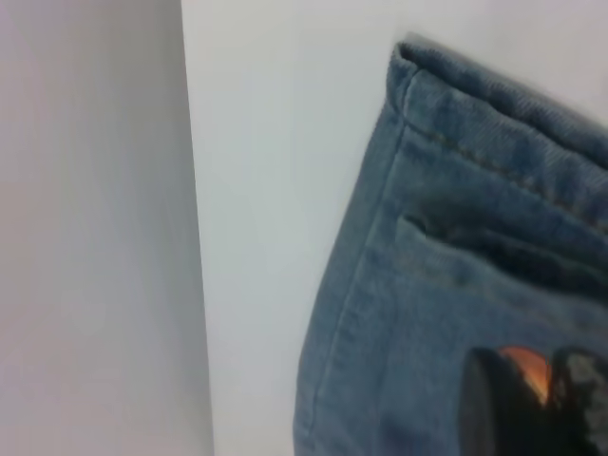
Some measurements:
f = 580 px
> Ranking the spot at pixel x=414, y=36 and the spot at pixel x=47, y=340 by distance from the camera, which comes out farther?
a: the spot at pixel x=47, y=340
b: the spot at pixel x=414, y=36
a: the spot at pixel x=47, y=340
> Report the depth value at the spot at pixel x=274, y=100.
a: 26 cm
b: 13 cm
a: 26 cm
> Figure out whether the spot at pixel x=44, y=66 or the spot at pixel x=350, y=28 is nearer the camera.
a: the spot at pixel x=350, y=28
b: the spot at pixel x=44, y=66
a: the spot at pixel x=350, y=28
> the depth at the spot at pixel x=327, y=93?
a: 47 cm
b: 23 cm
b: 23 cm
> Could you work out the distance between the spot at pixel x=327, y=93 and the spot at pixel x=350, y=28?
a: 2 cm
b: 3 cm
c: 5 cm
b: 3 cm
